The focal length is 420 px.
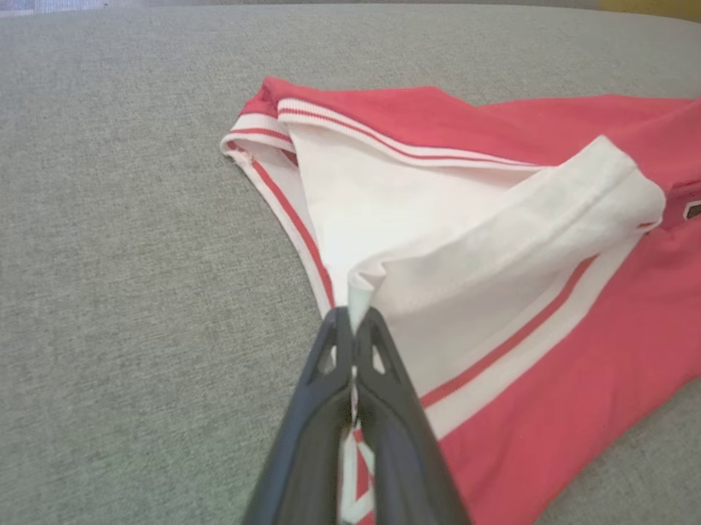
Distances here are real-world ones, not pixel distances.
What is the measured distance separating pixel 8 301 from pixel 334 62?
199mm

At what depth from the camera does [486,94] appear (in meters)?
0.250

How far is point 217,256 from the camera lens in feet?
0.505

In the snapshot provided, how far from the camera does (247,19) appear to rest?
276mm

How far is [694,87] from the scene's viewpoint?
12.73 inches

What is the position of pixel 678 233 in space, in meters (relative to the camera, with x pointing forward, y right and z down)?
(0.187, 0.150, -0.014)

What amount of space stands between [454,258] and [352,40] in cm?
20.7

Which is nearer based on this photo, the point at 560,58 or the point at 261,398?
the point at 261,398

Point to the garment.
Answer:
(574,302)

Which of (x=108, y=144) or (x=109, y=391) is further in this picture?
(x=108, y=144)

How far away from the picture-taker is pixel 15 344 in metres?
0.125

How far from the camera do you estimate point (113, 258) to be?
147 mm

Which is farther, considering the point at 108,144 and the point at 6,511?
the point at 108,144

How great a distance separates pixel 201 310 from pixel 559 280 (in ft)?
0.430

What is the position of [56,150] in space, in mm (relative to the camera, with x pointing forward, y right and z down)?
(171, -121, -46)

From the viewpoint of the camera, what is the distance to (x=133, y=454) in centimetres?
11.5

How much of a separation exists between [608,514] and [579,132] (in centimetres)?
17.9

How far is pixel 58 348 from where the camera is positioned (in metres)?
0.126
